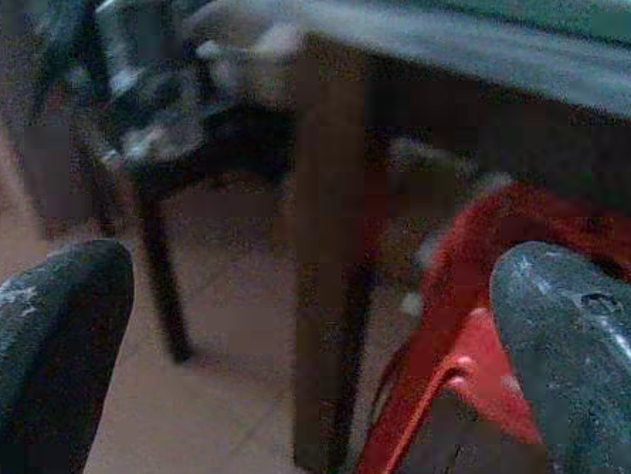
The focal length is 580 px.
Determine whether the point at x=193, y=390 is located at a distance greater than 50 centimeters from the camera. Return a boolean.
true
The point at x=209, y=61 closer than 200 centimeters to the lens? Return a boolean.
true
Quick check: how far is the point at x=302, y=241 from the point at x=209, y=61?
39.4 centimeters
From where this photo was taken, how far away is the point at x=592, y=19?
32.4 centimeters
For this image, determine the depth of the point at x=302, y=241.
55.0 centimeters
How far off is the point at x=522, y=58 from whoever took this picture?
32.2 centimeters
Measure how far the point at x=193, y=390 and the point at x=512, y=348 are from each other.
88.5 centimeters
From where this photo was taken, how far away is the point at x=512, y=348?
9.6 centimeters
